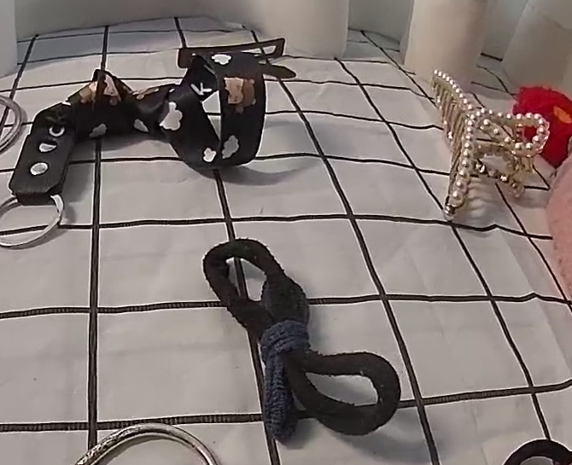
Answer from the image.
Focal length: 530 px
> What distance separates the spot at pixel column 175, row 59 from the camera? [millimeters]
approx. 293 mm
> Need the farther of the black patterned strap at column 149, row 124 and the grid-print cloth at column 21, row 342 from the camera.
the black patterned strap
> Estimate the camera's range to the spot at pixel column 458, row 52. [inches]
approx. 13 in
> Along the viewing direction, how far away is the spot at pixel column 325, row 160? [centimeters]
approx. 23 cm
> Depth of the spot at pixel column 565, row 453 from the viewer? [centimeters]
approx. 14 cm
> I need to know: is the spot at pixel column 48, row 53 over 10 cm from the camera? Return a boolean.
true
